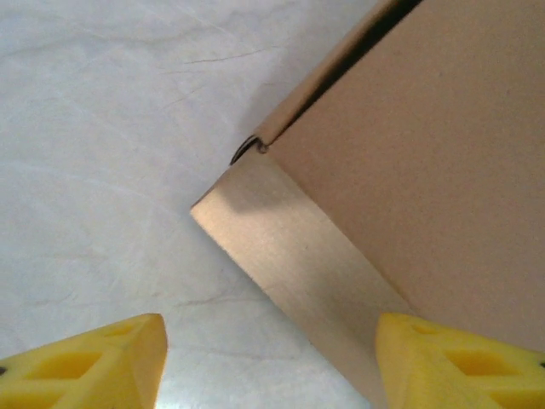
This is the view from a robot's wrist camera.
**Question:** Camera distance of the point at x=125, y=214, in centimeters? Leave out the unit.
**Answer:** 12.8

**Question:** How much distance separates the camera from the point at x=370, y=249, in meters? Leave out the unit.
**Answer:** 0.098

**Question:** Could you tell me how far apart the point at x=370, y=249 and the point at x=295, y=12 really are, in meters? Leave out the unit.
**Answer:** 0.112

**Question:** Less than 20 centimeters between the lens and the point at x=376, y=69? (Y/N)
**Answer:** Y.

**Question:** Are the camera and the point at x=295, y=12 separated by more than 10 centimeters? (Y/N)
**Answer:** Y.

